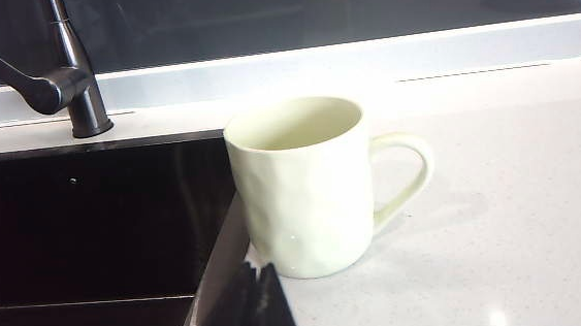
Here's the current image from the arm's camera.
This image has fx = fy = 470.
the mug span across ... 11.5 centimeters
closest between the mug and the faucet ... the mug
